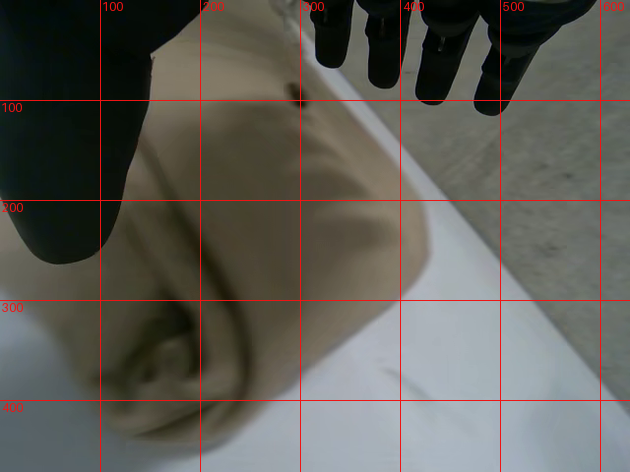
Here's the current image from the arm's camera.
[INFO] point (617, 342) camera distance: 23 inches
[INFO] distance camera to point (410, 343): 11 inches
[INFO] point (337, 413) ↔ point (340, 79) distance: 29 inches
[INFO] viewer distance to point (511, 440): 11 inches
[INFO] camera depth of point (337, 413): 7 inches
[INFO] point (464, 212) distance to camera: 28 inches
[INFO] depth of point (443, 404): 10 inches
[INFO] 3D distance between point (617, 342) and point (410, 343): 20 inches
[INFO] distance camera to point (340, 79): 32 inches
